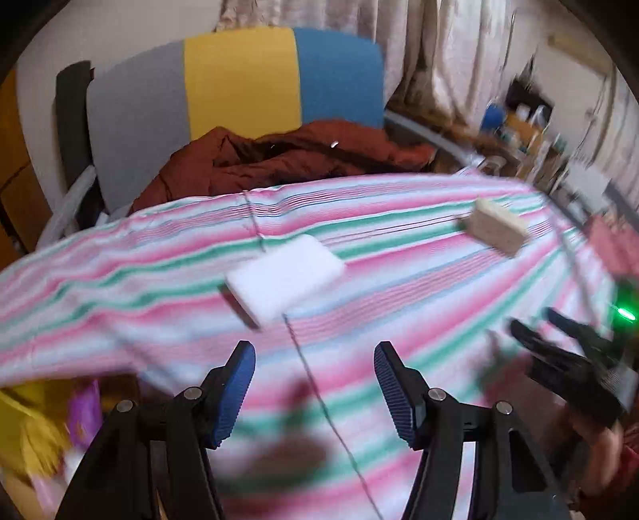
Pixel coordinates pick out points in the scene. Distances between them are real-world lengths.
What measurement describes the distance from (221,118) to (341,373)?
0.81m

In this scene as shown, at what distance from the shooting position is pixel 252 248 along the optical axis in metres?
0.25

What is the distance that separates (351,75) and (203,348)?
98.0cm

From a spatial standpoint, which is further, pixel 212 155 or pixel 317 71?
pixel 317 71

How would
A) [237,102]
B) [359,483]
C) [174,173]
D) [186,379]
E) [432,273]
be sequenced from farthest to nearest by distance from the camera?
[237,102] > [174,173] > [432,273] > [186,379] > [359,483]

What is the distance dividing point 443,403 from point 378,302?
15.4 cm

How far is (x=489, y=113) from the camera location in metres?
1.18

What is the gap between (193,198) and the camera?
0.36 meters

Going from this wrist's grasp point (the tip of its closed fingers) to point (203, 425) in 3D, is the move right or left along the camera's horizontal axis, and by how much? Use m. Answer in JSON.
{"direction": "left", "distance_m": 0.035}

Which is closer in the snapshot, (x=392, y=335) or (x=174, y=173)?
(x=392, y=335)

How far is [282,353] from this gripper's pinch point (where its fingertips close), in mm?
60

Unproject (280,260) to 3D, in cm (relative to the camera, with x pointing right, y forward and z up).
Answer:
(-3.0, 21.3, 1.7)

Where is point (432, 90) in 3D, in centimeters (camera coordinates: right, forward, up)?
(56.1, 80.6, 89.7)

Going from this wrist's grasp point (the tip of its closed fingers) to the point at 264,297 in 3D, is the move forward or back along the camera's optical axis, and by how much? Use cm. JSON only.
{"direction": "forward", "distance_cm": 5.9}

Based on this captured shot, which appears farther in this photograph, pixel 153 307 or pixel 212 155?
pixel 212 155

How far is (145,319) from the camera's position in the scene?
0.607ft

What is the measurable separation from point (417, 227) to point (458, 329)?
153 millimetres

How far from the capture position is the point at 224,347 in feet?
0.59

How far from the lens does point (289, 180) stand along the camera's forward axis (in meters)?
0.42

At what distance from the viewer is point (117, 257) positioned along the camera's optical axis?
232 millimetres

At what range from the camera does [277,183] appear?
1.346 ft

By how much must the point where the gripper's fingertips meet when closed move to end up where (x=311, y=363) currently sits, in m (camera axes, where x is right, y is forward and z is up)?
(-0.002, 0.048, -0.028)

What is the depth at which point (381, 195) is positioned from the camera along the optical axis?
34.3 cm

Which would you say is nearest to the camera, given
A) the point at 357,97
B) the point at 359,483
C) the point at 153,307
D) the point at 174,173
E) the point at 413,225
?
the point at 359,483

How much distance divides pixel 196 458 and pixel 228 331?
14.8 cm

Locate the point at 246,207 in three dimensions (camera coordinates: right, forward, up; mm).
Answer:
(-87, 299, 93)
